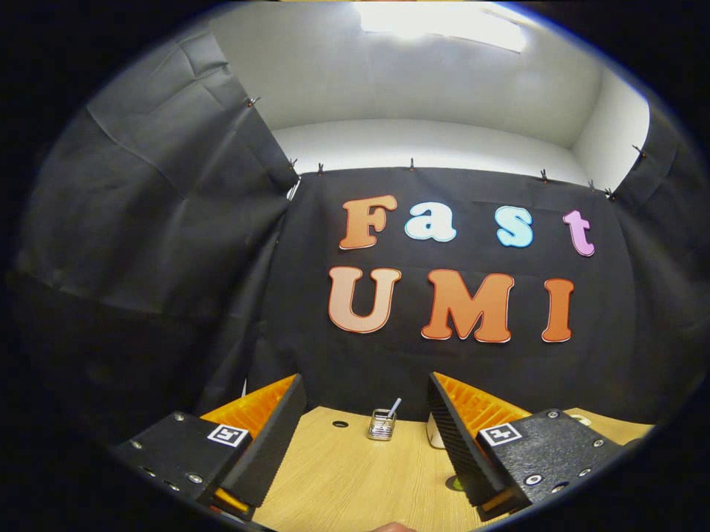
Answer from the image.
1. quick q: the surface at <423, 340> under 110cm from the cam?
yes
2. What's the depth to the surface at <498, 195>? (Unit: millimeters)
1034mm
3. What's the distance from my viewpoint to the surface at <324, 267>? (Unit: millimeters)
1057mm
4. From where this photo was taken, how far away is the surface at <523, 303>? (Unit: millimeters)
763mm
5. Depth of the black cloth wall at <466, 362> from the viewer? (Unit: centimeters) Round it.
73cm
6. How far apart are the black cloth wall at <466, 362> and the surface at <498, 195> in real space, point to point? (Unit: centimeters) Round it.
93cm
